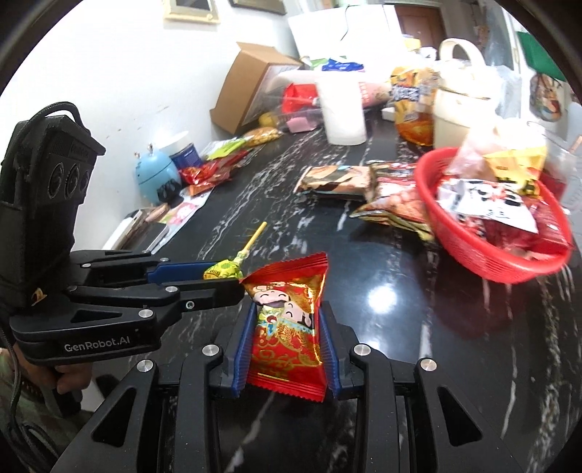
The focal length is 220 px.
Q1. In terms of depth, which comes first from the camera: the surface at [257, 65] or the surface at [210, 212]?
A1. The surface at [210, 212]

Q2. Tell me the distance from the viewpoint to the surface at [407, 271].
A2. About 16.9 cm

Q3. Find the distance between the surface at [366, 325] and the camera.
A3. About 15.0 cm

